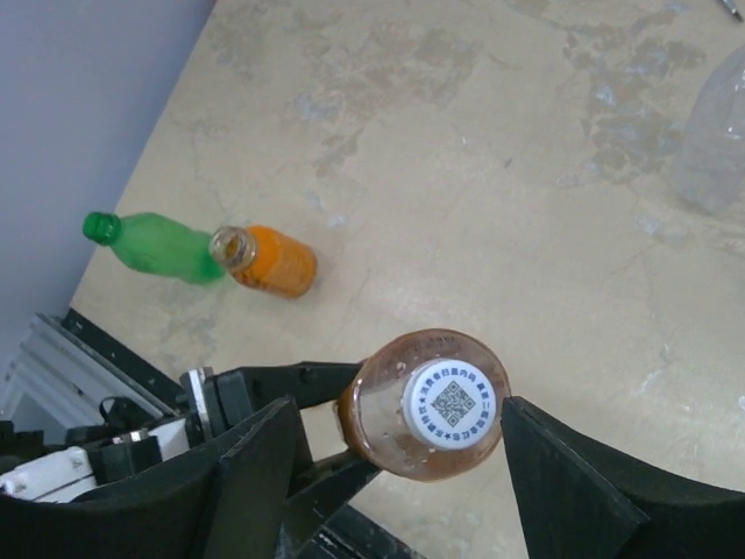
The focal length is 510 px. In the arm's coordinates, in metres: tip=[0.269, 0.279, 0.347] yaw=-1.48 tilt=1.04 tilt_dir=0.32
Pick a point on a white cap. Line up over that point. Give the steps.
White cap: pixel (447, 402)
Going straight down, the gripper lands at: (423, 411)
Error right in the picture ≈ 0.007 m
Error up in the picture ≈ 0.002 m
Picture right, in the arm's axes = (cos(yaw), sin(yaw)) = (cos(-1.48), sin(-1.48)) = (0.091, -0.996)
Picture up, in the arm's axes = (-sin(yaw), cos(yaw)) = (0.996, 0.091)
Move = error right × picture right + error up × picture up = 0.007 × (0.091, -0.996) + 0.002 × (0.996, 0.091) = (0.003, -0.007) m
Target = tip + move = (0.269, 0.279) + (0.003, -0.007) = (0.272, 0.272) m
Length of the move = √(0.003² + (-0.007)²) = 0.008 m
Lined up to begin with (within 0.02 m)? 0.008 < 0.02, so yes
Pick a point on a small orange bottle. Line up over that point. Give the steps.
Small orange bottle: pixel (265, 259)
Going straight down, the gripper lands at: (423, 411)
Error right in the picture ≈ -0.225 m
Error up in the picture ≈ 0.145 m
Picture right, in the arm's axes = (cos(yaw), sin(yaw)) = (cos(-1.48), sin(-1.48)) = (0.091, -0.996)
Picture up, in the arm's axes = (-sin(yaw), cos(yaw)) = (0.996, 0.091)
Move = error right × picture right + error up × picture up = -0.225 × (0.091, -0.996) + 0.145 × (0.996, 0.091) = (0.124, 0.237) m
Target = tip + move = (0.269, 0.279) + (0.124, 0.237) = (0.393, 0.516) m
Length of the move = √(0.124² + 0.237²) = 0.267 m
Lined up to begin with (within 0.02 m)? 0.267 ≥ 0.02, so no
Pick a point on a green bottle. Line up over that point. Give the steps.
Green bottle: pixel (156, 245)
Going straight down, the gripper lands at: (423, 411)
Error right in the picture ≈ -0.341 m
Error up in the picture ≈ 0.168 m
Picture right, in the arm's axes = (cos(yaw), sin(yaw)) = (cos(-1.48), sin(-1.48)) = (0.091, -0.996)
Picture up, in the arm's axes = (-sin(yaw), cos(yaw)) = (0.996, 0.091)
Move = error right × picture right + error up × picture up = -0.341 × (0.091, -0.996) + 0.168 × (0.996, 0.091) = (0.136, 0.355) m
Target = tip + move = (0.269, 0.279) + (0.136, 0.355) = (0.405, 0.634) m
Length of the move = √(0.136² + 0.355²) = 0.380 m
Lined up to begin with (within 0.02 m)? 0.380 ≥ 0.02, so no
